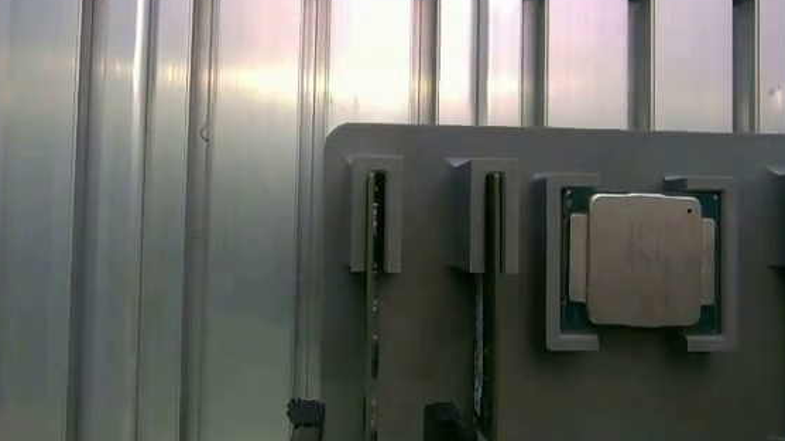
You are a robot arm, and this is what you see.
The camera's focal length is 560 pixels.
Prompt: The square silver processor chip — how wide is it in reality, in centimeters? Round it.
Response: 4 centimeters

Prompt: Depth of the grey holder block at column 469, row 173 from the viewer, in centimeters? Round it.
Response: 17 centimeters

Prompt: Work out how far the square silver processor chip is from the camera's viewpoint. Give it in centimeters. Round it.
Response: 18 centimeters

